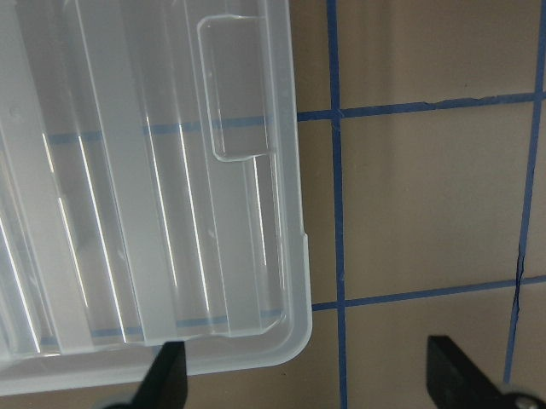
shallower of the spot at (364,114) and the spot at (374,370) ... The spot at (364,114).
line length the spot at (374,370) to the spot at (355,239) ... 20 cm.
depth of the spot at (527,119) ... 46 cm.
